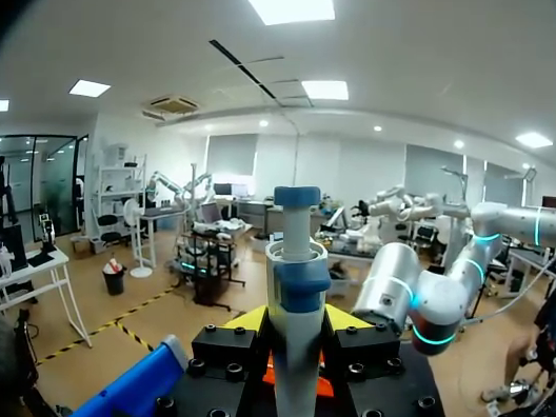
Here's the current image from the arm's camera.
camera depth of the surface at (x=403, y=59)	1582 millimeters
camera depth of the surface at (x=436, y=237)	3435 millimeters
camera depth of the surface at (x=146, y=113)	3616 millimeters
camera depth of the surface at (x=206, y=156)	6328 millimeters
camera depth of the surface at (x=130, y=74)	2029 millimeters
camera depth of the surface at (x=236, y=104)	3725 millimeters
